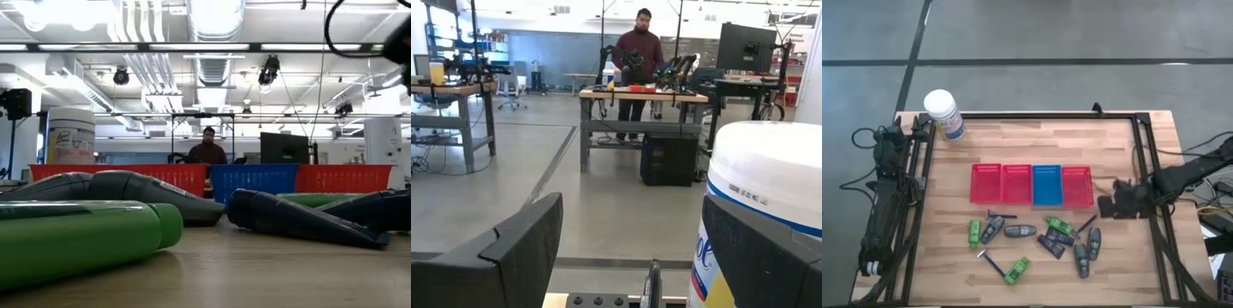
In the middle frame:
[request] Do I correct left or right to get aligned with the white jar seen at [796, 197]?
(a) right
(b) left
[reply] (a) right
